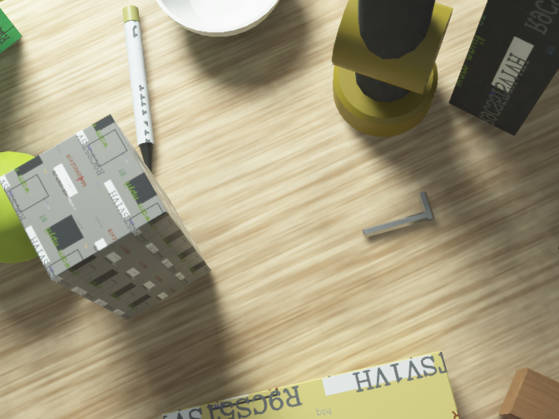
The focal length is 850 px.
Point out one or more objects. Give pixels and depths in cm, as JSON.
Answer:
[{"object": "hex key", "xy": [404, 220], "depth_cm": 63.8}, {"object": "cube", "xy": [536, 397], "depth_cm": 57.5}, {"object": "box", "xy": [104, 221], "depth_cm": 46.4}, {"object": "marker", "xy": [139, 83], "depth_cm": 66.9}]

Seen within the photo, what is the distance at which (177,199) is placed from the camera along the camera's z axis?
25.91 inches

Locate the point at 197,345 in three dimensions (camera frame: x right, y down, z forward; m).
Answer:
(-0.061, 0.101, 0.630)

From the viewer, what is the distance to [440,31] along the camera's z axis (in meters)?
0.54

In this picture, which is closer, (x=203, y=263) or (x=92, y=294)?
(x=92, y=294)

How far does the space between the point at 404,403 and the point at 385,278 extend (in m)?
0.10

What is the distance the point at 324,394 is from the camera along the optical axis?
580 millimetres

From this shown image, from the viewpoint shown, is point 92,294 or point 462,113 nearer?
point 92,294

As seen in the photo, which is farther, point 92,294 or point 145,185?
point 92,294

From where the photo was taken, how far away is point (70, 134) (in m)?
0.68

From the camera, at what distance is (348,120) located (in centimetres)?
65.6

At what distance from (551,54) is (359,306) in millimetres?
226

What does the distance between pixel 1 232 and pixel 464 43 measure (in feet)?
1.25

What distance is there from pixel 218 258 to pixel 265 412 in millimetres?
126

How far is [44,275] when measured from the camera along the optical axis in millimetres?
649

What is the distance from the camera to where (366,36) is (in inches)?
21.17

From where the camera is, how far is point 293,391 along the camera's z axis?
22.89 inches

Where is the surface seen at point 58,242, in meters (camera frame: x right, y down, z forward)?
(-0.121, 0.018, 0.463)
